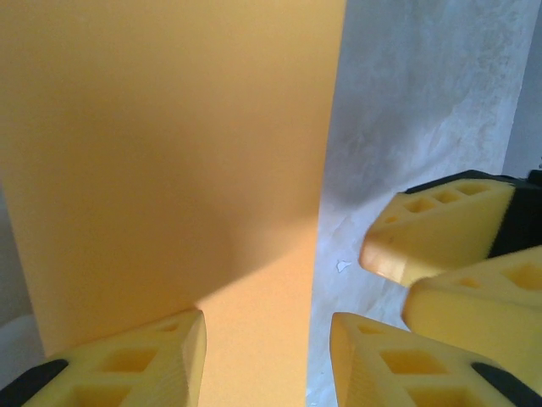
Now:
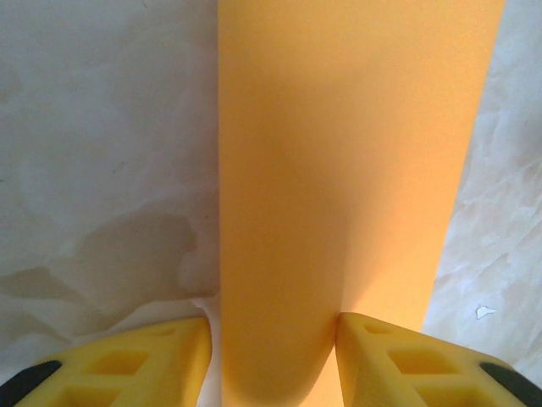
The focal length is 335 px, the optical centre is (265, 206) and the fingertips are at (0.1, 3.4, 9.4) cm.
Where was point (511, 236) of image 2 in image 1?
[350, 200]
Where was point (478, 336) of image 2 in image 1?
[342, 286]
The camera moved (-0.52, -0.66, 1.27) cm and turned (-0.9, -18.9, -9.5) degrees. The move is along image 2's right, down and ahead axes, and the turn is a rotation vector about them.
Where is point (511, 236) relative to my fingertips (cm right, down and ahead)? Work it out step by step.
In image 1: (350, 200)
Lens distortion: small, but the point shifts too little to triangulate reliably
Depth ≈ 14.3 cm
Right of the camera ≈ 10.7 cm
Down from the camera ≈ 1.3 cm
Offset = (right, down, depth) − fingertips = (10.7, 1.3, 14.3) − (0.1, 3.4, 9.4) = (10.6, -2.1, 4.9) cm
Between the fingers? no
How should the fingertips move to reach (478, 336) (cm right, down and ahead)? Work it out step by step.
In image 1: (342, 286)
Lens distortion: small, but the point shifts too little to triangulate reliably
Depth ≈ 16.2 cm
Right of the camera ≈ 10.5 cm
Down from the camera ≈ 6.4 cm
Offset = (right, down, depth) − fingertips = (10.5, 6.4, 16.2) − (0.1, 3.4, 9.4) = (10.4, 3.0, 6.8) cm
Between the fingers? no
